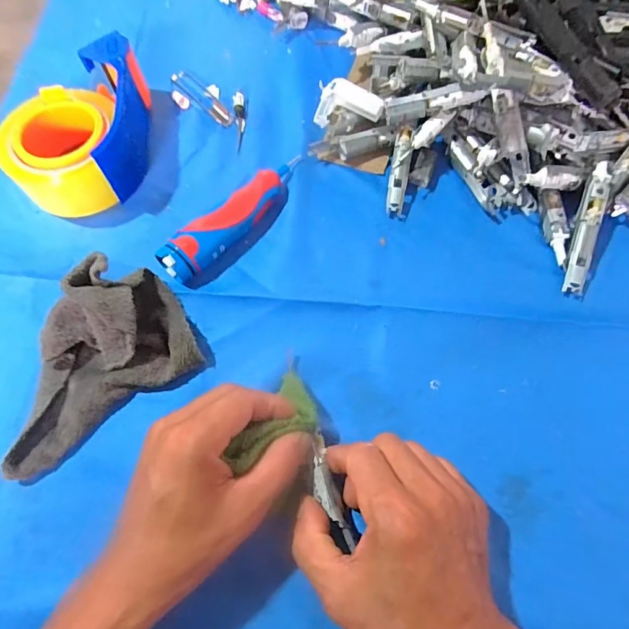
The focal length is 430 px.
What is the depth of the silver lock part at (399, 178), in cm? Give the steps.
Edge pixels: (405, 127), (392, 218)
Physical span: about 8.3 cm
Span in pixels = sqrt((405 - 392)^2 + (218 - 127)^2) = 92 px
Distance from the camera = focal length * physical span / span in pixels = 430 * 8.3 / 92 = 38.8 cm
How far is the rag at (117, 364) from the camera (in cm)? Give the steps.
Edge pixels: (0, 467), (200, 332)
Physical span: about 16.9 cm
Span in pixels = sqrt((200 - 0)^2 + (467 - 332)^2) = 241 px
Distance from the camera = focal length * physical span / span in pixels = 430 * 16.9 / 241 = 30.2 cm
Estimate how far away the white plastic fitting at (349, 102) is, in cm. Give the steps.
Edge pixels: (317, 107), (384, 107)
Physical span: about 6.4 cm
Span in pixels = 384 - 317 = 67 px
Distance from the camera = focal length * physical span / span in pixels = 430 * 6.4 / 67 = 41.1 cm
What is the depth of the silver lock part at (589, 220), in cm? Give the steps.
Edge pixels: (605, 161), (568, 293)
Physical span: about 11.8 cm
Span in pixels = sqrt((605 - 568)^2 + (293 - 161)^2) = 137 px
Distance from the camera = focal length * physical span / span in pixels = 430 * 11.8 / 137 = 37.0 cm
